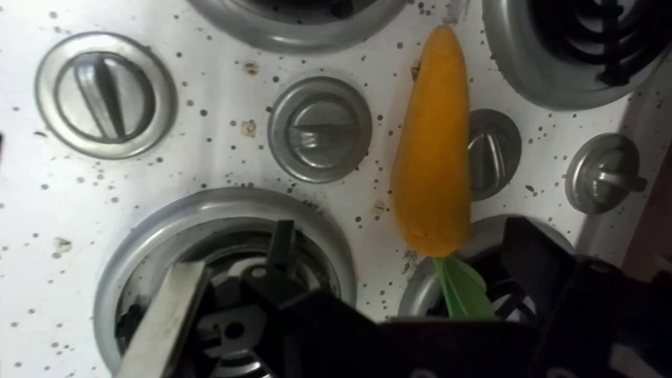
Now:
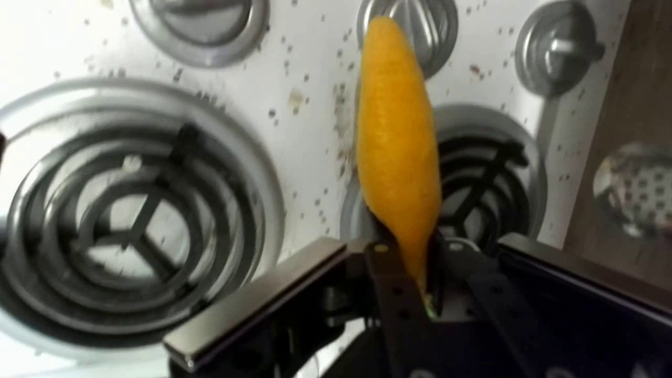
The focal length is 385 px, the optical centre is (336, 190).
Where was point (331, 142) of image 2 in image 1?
[400, 245]
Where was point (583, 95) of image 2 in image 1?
[622, 212]
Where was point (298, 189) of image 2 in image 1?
[368, 281]
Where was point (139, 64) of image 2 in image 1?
[264, 179]
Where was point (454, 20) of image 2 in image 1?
[518, 148]
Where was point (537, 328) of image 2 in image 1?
on the gripper
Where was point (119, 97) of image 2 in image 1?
[248, 206]
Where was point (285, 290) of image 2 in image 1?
on the gripper
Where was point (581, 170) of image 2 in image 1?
hidden
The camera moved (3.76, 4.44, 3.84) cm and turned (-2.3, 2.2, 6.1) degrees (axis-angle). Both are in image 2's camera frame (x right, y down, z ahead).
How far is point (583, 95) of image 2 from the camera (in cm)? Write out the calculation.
In image 1: (622, 212)
Lens distortion: small
Without the rotation = (622, 212) rotated by (2.3, -2.2, -6.1) degrees = (600, 167)
Shift in y = 167 − 95 = 72 px
Pixels from centre = 167 − 190 = -23 px
Depth = (focal length × move down − pixels from centre × move ahead) / shift = (385 × 4.44 − (-23) × 3.84) / 72 = (1709.4 − (-88.32)) / 72 = 1797.72 / 72 = 25.0 cm
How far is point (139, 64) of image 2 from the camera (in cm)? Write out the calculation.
In image 1: (264, 179)
Lens distortion: small
Without the rotation = (264, 179) rotated by (2.3, -2.2, -6.1) degrees = (247, 172)
Shift in x = 247 − 139 = 108 px
Pixels from centre = 247 − 336 = -89 px
Depth = (focal length × move right − pixels from centre × move ahead) / shift = (385 × 3.76 − (-89) × 3.84) / 108 = (1447.6 − (-341.76)) / 108 = 1789.36 / 108 = 16.6 cm
